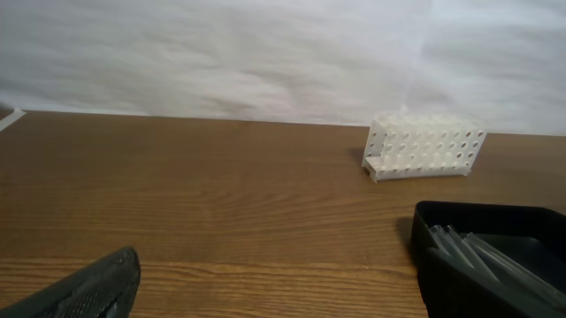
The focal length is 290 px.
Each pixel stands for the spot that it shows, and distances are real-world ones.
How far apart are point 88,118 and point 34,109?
144mm

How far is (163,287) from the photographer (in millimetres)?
280

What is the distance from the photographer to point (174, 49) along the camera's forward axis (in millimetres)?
563

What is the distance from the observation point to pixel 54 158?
1.531 ft

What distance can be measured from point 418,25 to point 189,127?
0.489 metres

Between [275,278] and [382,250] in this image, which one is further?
[382,250]

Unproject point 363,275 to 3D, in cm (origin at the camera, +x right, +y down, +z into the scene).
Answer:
(9.2, 12.3, 30.5)

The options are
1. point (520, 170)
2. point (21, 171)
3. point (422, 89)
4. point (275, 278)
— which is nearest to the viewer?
point (275, 278)

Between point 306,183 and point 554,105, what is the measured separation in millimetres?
608

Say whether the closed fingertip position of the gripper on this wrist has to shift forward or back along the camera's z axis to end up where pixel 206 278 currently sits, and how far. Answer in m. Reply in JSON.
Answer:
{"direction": "forward", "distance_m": 0.194}

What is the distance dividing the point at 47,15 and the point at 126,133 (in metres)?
0.266

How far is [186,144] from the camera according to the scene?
20.88 inches

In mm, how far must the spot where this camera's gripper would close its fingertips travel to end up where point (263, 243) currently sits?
248

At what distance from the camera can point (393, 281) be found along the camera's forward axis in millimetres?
299

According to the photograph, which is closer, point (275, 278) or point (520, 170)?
point (275, 278)

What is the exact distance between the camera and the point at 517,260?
0.329m

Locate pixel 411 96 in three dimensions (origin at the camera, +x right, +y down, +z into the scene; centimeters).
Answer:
(28.5, -13.5, 60.7)

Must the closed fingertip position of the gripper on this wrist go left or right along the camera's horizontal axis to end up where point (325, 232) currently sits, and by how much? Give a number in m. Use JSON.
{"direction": "right", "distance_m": 0.060}

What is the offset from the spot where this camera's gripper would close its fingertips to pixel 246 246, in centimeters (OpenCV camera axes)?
(-3.6, 6.4, 23.3)

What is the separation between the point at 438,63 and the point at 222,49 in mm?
433

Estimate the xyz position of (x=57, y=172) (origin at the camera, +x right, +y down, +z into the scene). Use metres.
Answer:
(-0.338, 0.019, 0.434)

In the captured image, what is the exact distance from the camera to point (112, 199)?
388 mm

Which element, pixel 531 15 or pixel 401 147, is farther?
pixel 531 15

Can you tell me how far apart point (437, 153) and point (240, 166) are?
0.315 m

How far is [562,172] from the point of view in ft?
1.673

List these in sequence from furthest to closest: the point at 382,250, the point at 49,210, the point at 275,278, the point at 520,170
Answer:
the point at 520,170 > the point at 49,210 > the point at 382,250 > the point at 275,278

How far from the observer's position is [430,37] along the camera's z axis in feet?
1.799
